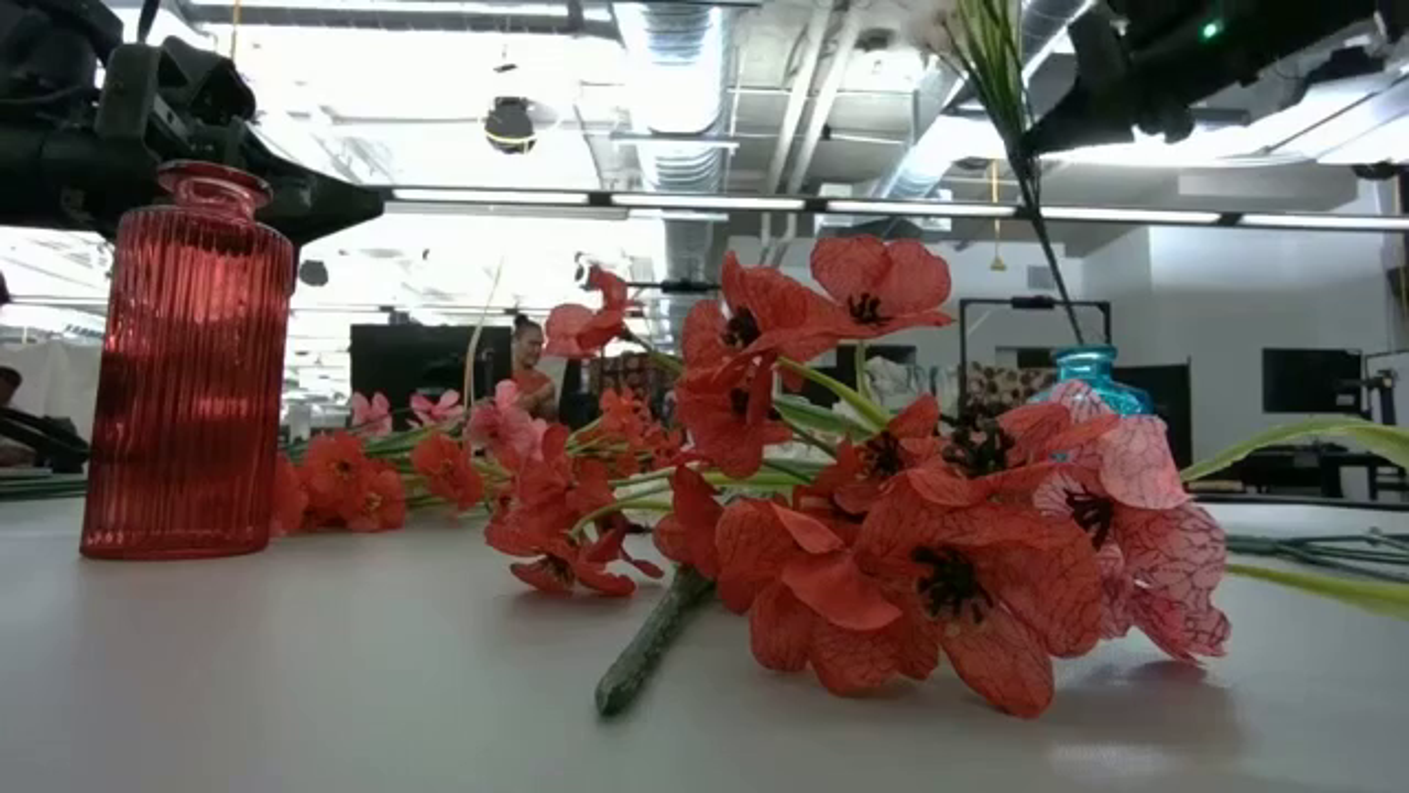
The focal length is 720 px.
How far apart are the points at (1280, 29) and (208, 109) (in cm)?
62.5
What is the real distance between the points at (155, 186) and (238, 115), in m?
0.120
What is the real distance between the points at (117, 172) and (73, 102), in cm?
7.7
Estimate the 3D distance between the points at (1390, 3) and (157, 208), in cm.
67.1
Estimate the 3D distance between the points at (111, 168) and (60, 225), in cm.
5.1
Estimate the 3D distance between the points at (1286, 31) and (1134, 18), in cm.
8.3
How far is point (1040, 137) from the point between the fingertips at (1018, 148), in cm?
2.3
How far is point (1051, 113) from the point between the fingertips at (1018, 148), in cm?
3.8
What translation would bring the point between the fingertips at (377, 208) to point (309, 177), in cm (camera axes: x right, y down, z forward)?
-3.1, -1.3, -1.7
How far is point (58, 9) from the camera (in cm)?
38.6
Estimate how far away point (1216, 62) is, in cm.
44.4
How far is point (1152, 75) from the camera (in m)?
0.463
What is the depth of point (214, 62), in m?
0.404
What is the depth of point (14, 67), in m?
0.374
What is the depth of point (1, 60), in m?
0.372
